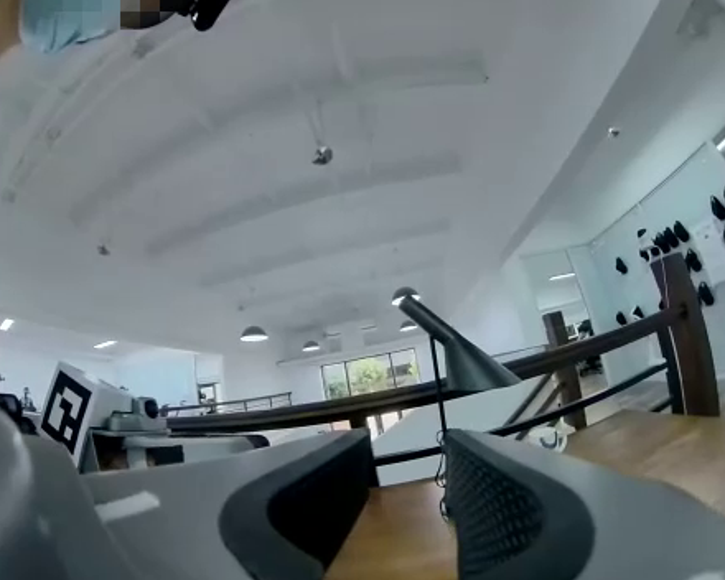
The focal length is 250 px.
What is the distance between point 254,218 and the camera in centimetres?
375.7

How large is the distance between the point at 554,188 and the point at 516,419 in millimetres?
2097

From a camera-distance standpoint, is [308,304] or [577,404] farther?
[308,304]

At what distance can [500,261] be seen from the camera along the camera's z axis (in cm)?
313.9

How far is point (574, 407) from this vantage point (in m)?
0.69

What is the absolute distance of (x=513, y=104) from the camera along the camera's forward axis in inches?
70.29

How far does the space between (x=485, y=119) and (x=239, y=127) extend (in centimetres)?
271.1

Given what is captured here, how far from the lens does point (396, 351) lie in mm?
7250

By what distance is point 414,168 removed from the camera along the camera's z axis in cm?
331.1

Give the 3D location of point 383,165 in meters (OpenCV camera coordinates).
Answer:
(0.240, -1.685, 3.200)

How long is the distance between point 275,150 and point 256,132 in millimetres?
330

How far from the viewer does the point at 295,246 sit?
4.65 m

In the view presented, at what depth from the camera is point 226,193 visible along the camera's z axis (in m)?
3.18

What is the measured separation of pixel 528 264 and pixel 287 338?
21.452 feet

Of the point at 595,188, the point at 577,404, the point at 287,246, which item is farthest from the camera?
the point at 287,246

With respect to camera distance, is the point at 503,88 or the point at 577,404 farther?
the point at 503,88

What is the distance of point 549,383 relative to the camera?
189.5 cm

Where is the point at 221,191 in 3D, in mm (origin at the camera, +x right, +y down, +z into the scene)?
(-1914, -1320, 3137)

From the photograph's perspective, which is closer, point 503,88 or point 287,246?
point 503,88

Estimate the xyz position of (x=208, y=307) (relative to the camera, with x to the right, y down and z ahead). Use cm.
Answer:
(-356.4, 34.8, 543.4)

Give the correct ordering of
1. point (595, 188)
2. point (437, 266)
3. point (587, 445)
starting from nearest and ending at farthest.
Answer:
point (587, 445) → point (595, 188) → point (437, 266)

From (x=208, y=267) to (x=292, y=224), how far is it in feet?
6.80

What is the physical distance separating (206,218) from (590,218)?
595.8 centimetres
